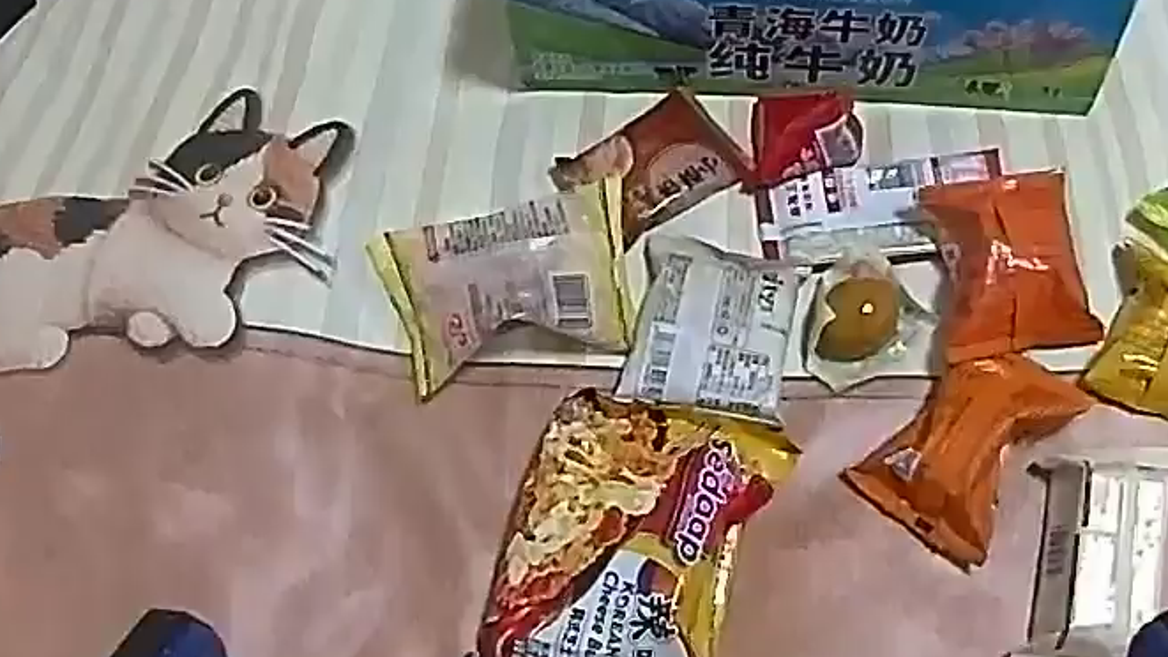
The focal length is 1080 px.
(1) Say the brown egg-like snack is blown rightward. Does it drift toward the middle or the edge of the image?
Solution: The edge.
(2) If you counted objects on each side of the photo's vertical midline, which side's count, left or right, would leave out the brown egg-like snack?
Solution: Left.
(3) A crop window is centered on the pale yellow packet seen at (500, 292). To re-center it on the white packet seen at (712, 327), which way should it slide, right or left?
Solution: Right.
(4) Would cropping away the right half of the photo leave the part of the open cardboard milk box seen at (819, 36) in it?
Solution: No.
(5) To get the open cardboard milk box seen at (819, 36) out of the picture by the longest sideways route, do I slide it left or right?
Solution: Left.
